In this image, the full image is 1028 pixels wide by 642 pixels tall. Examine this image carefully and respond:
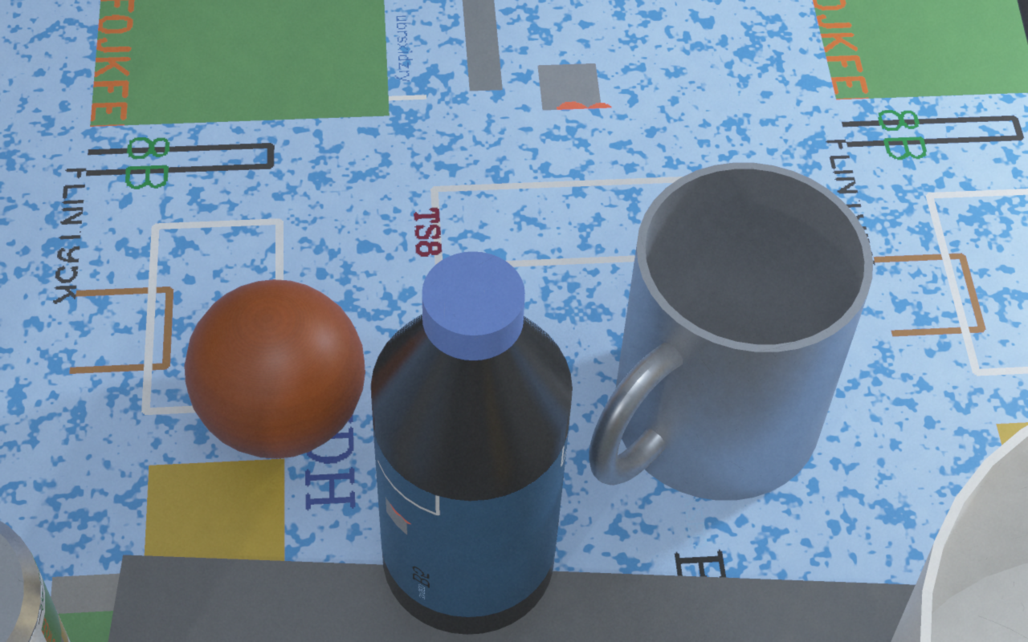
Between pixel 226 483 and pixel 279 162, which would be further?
pixel 279 162

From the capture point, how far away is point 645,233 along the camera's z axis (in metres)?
0.603

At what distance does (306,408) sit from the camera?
2.041 feet

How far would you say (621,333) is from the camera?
703 mm

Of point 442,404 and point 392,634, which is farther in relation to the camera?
point 392,634

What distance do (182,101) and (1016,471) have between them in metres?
0.396

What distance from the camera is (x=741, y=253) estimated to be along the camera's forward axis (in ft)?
2.173

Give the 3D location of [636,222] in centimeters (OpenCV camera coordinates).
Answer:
(5.2, -4.2, 73.5)

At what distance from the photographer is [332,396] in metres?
0.627

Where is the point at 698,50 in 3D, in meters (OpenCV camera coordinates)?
(0.084, -0.123, 0.793)

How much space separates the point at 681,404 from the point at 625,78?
216mm

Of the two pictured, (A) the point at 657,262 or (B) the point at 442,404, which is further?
(A) the point at 657,262

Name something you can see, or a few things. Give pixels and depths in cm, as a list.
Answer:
- bottle [470,449]: 52.6 cm
- ball [275,368]: 61.6 cm

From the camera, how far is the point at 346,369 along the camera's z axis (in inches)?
24.85

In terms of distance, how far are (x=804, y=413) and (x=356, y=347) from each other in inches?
6.46

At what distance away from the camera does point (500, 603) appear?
23.96 inches

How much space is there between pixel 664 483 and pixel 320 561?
0.134 metres

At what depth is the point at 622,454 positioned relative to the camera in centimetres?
63.7
